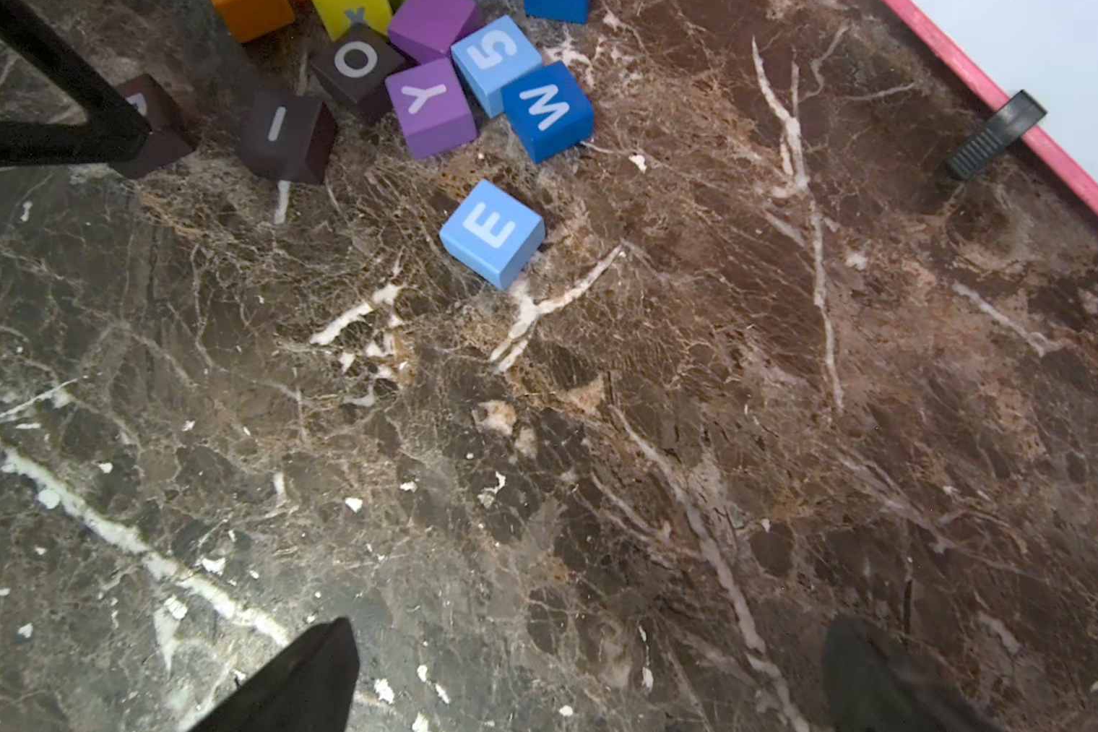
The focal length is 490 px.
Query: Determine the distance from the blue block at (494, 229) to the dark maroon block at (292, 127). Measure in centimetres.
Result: Roughly 9.6 centimetres.
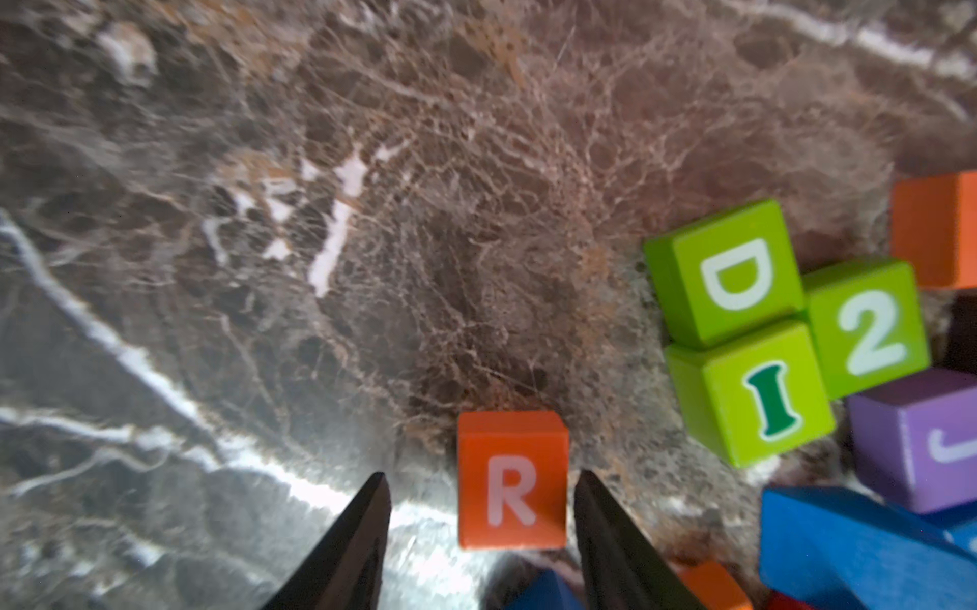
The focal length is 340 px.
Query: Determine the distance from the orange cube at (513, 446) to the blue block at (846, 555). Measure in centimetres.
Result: Roughly 10.0 centimetres.
